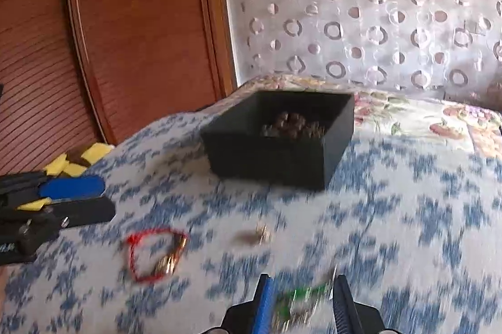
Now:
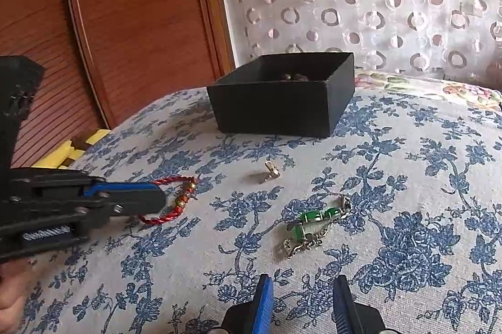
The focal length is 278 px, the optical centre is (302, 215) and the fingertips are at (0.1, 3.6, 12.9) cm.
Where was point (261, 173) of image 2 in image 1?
[252, 234]
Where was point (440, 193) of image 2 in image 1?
[431, 267]
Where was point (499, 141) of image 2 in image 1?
[497, 197]
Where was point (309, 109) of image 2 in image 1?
[303, 166]
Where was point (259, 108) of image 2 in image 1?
[252, 158]
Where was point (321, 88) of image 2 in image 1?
[316, 146]
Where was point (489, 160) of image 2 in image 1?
[485, 223]
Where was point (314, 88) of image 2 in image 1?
[309, 145]
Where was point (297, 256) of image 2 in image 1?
[285, 333]
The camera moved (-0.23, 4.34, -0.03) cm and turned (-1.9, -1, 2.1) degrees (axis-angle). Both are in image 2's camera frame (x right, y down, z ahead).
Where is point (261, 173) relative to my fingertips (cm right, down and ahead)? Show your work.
Same point in image 1: (252, 234)
Lens distortion: small
With the camera's turn undone = (252, 234) rotated by (1.9, 1, -2.1) degrees = (258, 226)
Shift in y = 226 − 173 = 53 px
Pixels from centre = 226 − 215 = 11 px
Depth = (focal length × move down − pixels from centre × move ahead) ÷ shift = (278 × 4.34 − 11 × (-0.03)) ÷ 53 = (1206.52 − (-0.33)) ÷ 53 = 1206.85 ÷ 53 = 22.8 cm
Right of the camera = (x − centre x) × depth ÷ focal length = (261 − 302) × 22.8 ÷ 278 = -3.4 cm
Down from the camera = (y − centre y) × depth ÷ focal length = (173 − 215) × 22.8 ÷ 278 = -3.4 cm
From the fingertips = (right, down, depth) − fingertips = (-3.4, -3.4, 22.8) − (0.1, 3.6, 12.9) = (-3.5, -7.0, 9.9) cm
Is that point where the fingertips would close? no
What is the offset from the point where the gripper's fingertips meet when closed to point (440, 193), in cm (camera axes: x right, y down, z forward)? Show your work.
Same point in image 1: (431, 267)
Lens distortion: too large to triangulate
Depth by eye ≈ 18.4 cm
Right of the camera ≈ 10.0 cm
Down from the camera ≈ -1.6 cm
From the fingertips = (right, down, depth) − fingertips = (10.0, -1.6, 18.4) − (0.1, 3.6, 12.9) = (9.9, -5.2, 5.5) cm
Is that point where the fingertips would close? no
